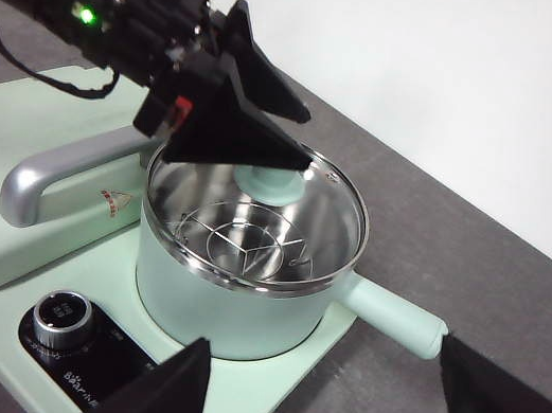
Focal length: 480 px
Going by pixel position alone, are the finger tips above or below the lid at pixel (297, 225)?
below

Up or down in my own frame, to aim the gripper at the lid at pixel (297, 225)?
down

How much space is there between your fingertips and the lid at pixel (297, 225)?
10 in

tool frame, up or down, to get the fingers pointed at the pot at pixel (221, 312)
down

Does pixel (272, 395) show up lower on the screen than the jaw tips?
yes

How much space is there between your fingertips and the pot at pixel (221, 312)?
7 in

